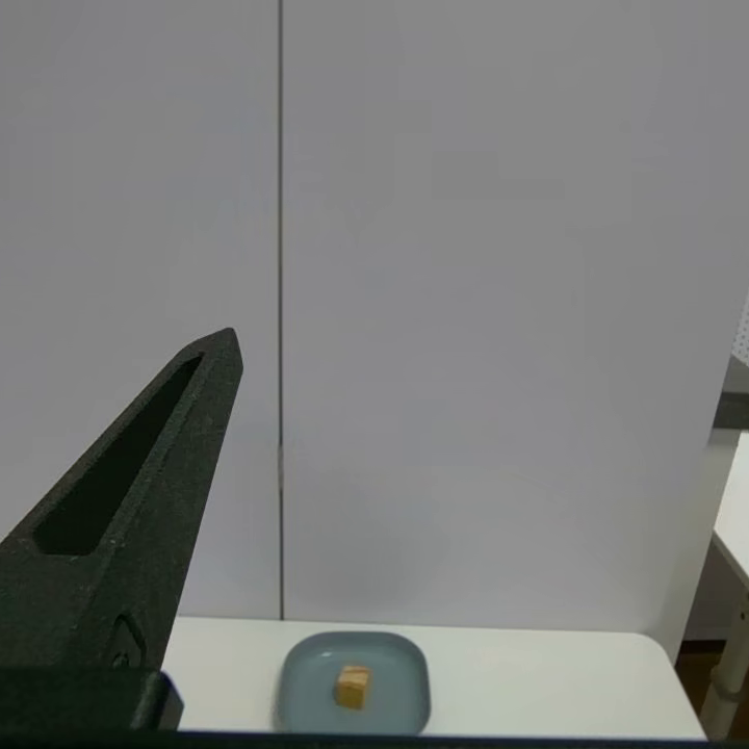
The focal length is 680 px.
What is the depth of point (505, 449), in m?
0.634
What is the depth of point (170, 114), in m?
0.507
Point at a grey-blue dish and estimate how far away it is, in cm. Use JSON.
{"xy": [396, 711], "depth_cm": 60.8}
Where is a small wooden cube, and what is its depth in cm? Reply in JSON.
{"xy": [355, 674], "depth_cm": 61.2}
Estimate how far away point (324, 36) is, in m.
0.488
